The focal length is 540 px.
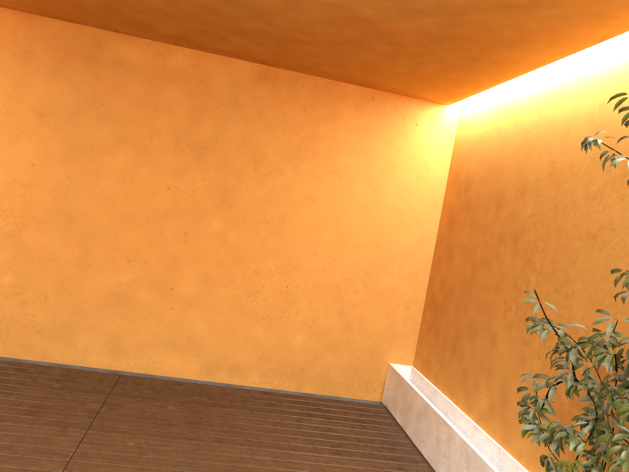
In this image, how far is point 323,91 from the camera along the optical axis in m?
5.13

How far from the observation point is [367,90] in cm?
519

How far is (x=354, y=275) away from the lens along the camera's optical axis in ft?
17.4

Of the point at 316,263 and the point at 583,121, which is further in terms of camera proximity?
the point at 316,263

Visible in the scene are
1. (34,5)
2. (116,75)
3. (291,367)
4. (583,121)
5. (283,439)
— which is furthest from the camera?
(291,367)

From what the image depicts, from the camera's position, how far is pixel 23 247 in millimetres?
4806

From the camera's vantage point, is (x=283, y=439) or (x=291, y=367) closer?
(x=283, y=439)

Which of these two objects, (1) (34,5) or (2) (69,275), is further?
(2) (69,275)

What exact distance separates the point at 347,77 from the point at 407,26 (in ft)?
5.05

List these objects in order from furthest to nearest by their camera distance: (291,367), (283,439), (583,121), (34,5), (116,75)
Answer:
(291,367)
(116,75)
(34,5)
(283,439)
(583,121)

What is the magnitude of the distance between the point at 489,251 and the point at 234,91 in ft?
8.71

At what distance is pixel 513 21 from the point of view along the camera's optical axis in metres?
3.09

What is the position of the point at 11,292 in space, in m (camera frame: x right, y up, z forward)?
(-2.68, -0.50, 4.81)

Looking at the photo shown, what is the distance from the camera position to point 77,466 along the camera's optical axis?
128 inches

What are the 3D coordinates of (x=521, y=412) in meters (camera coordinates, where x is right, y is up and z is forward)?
(1.05, -0.89, 2.75)

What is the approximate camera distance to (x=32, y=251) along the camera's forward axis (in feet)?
15.8

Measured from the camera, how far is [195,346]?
511cm

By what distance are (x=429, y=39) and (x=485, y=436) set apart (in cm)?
278

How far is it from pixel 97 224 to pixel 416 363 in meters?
3.29

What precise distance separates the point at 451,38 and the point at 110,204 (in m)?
3.20

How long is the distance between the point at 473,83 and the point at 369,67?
856mm

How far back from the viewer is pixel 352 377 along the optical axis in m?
5.37

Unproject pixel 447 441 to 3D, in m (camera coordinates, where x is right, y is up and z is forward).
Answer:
(0.96, -1.48, 3.93)
